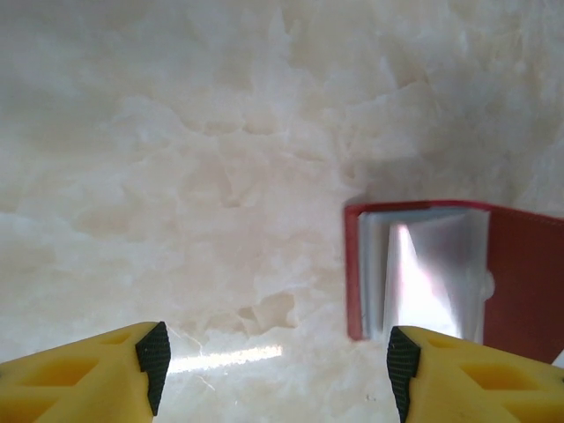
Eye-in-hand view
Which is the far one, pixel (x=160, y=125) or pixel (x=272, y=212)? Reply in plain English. Pixel (x=272, y=212), by depth.
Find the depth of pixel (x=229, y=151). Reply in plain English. Maybe 199 mm.
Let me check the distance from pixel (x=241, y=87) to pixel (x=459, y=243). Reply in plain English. approx 212 mm
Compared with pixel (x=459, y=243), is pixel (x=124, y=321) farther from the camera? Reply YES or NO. NO.
